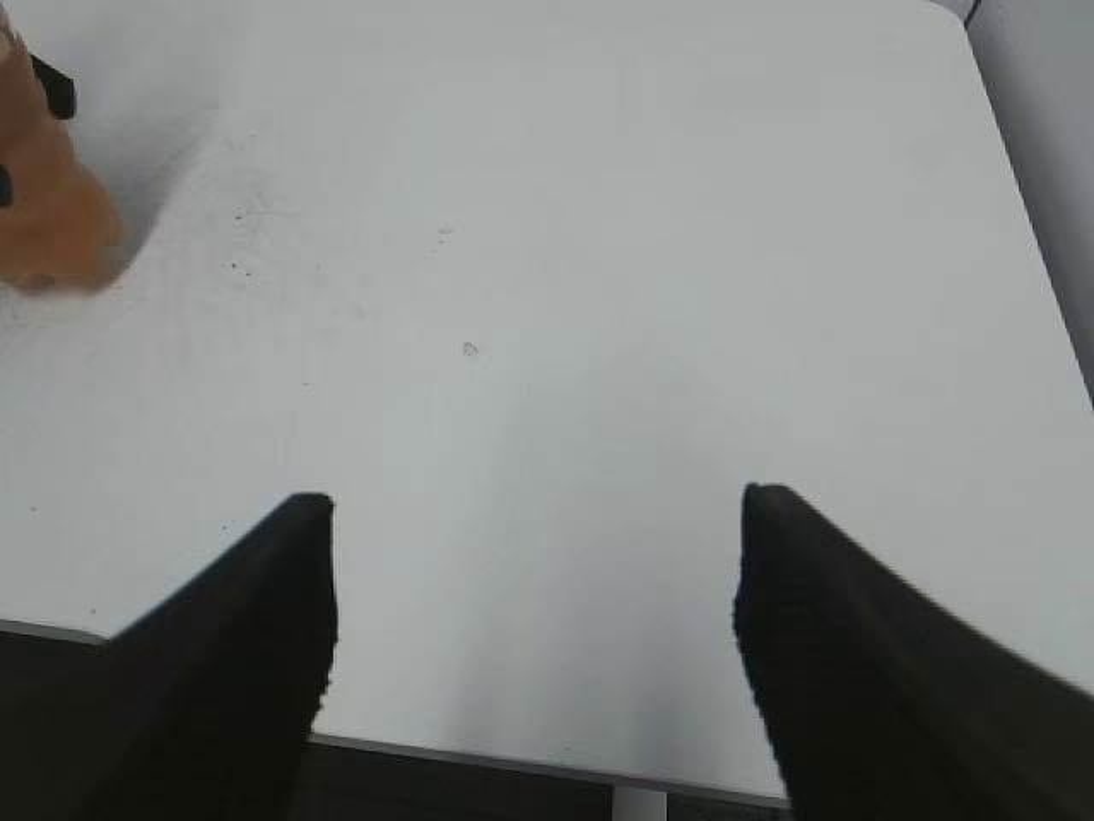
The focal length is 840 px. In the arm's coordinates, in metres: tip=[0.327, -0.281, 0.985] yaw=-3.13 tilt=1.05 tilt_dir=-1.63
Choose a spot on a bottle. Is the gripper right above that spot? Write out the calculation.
Bottle: at (58, 218)
Where the gripper would land: (460, 811)
Gap right in the picture ≈ -0.197 m
Gap up in the picture ≈ 0.247 m
Picture right, in the arm's axes = (cos(yaw), sin(yaw)) = (cos(-3.13), sin(-3.13)) = (-1.000, -0.012)
Picture up, in the arm's axes = (-sin(yaw), cos(yaw)) = (0.012, -1.000)
Move = gap right · picture right + gap up · picture up = -0.197 · (-1.000, -0.012) + 0.247 · (0.012, -1.000) = (0.200, -0.245) m
Target = tip + move = (0.327, -0.281) + (0.200, -0.245) = (0.527, -0.526) m
Length of the move = √(0.200² + (-0.245)²) = 0.316 m
Lined up (within 0.02 m)? 0.316 ≥ 0.02, so no
